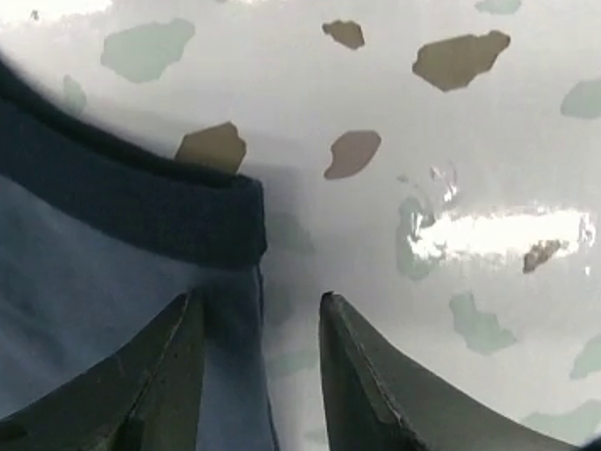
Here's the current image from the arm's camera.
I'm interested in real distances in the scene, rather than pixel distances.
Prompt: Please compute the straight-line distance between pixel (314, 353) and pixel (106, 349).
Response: approx. 5.2 cm

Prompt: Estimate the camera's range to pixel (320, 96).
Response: approx. 14.3 cm

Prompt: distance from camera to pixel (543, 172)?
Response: approx. 14.7 cm

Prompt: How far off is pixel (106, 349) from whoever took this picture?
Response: approx. 16.4 cm

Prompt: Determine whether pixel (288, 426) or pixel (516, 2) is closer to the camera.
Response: pixel (516, 2)

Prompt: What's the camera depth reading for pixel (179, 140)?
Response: approx. 14.7 cm

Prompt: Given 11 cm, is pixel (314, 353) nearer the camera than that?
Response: no

